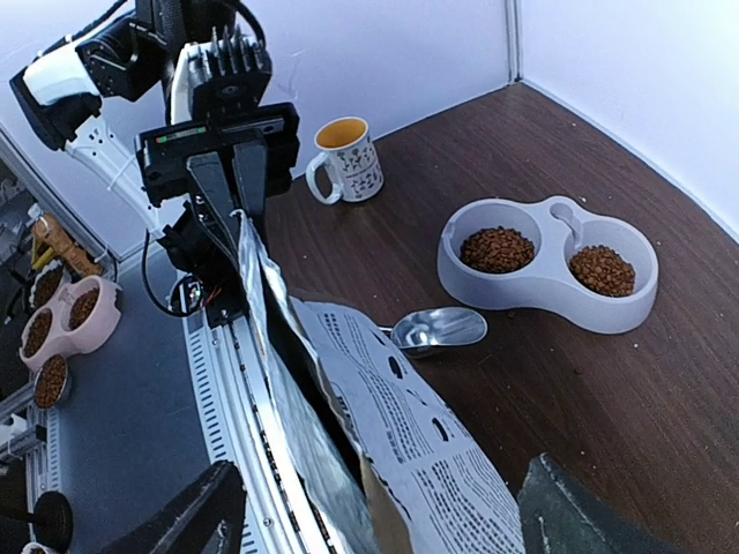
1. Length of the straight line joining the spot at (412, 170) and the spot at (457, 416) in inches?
16.9
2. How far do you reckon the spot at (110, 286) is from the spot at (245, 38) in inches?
27.4
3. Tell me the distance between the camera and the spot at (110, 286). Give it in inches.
25.3
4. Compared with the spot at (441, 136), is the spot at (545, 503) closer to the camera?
Yes.
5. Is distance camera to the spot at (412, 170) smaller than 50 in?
Yes.
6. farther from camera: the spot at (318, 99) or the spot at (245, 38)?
spot at (318, 99)
